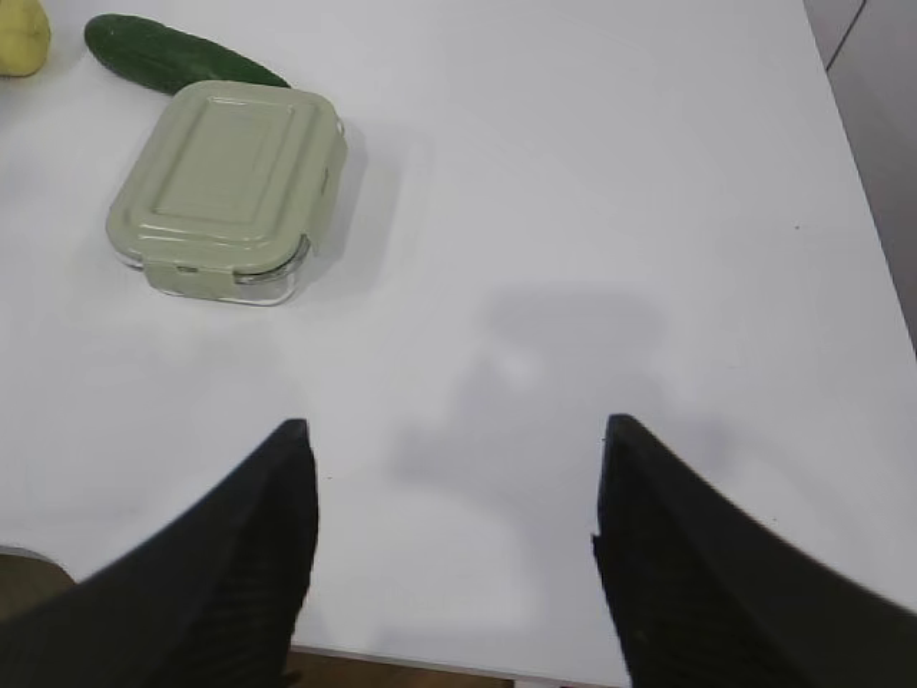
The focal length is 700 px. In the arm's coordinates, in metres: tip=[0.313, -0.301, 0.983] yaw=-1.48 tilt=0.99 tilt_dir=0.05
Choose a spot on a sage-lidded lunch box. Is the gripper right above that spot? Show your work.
Sage-lidded lunch box: pixel (224, 204)
Where the gripper would land: (415, 648)
Error right in the image: about -0.106 m
Error up in the image: about 0.207 m
Image right, in the arm's axes = (cos(yaw), sin(yaw)) = (cos(-1.48), sin(-1.48)) = (0.091, -0.996)
Image up, in the arm's axes = (-sin(yaw), cos(yaw)) = (0.996, 0.091)
Move = error right * image right + error up * image up = -0.106 * (0.091, -0.996) + 0.207 * (0.996, 0.091) = (0.197, 0.124) m
Target = tip + move = (0.313, -0.301) + (0.197, 0.124) = (0.510, -0.177) m
Distance to move = sqrt(0.197^2 + 0.124^2) = 0.233 m
Lined up (within 0.02 m)? 0.233 >= 0.02, so no
